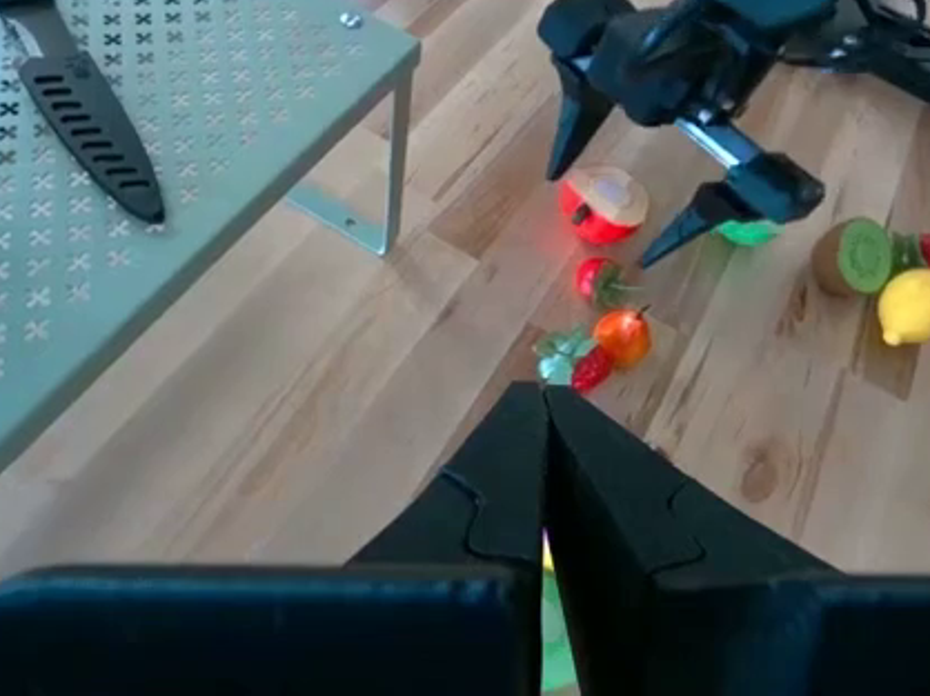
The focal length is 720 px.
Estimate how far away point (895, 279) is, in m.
0.441
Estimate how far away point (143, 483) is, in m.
0.332
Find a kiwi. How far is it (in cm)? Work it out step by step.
Position in the image: (853, 254)
Edges: (813, 256), (893, 256)
Size in pixels = 893 - 813 = 80 px
Actual size: about 4.9 cm
Distance = focal length * actual size / size in pixels = 720 * 4.9 / 80 = 44.1 cm
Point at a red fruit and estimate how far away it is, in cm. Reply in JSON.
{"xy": [595, 365], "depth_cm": 38.3}
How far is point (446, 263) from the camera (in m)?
0.427
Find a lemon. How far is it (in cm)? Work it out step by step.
Position in the image: (917, 307)
Edges: (913, 269), (924, 342)
Size in pixels = sqrt((924 - 913)^2 + (342 - 269)^2) = 74 px
Actual size: about 4.4 cm
Distance = focal length * actual size / size in pixels = 720 * 4.4 / 74 = 42.8 cm
